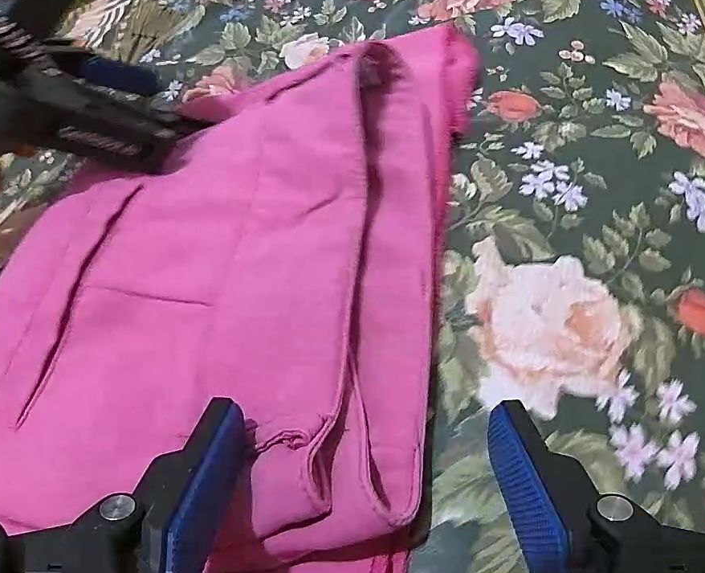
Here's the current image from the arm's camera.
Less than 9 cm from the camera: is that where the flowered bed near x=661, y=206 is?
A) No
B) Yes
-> A
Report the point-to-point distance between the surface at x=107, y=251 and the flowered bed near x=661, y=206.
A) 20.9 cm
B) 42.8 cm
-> A
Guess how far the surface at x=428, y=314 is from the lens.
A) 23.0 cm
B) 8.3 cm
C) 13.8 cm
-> C
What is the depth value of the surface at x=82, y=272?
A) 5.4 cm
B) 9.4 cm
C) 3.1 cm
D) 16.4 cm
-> D
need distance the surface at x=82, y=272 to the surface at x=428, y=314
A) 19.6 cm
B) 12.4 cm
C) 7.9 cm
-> B
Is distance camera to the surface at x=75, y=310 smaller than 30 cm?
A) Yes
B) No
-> A
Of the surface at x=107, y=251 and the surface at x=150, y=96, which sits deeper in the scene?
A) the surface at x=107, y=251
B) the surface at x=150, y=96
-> B
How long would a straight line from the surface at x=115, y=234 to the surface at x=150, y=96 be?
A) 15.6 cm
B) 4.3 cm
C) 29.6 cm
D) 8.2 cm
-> A
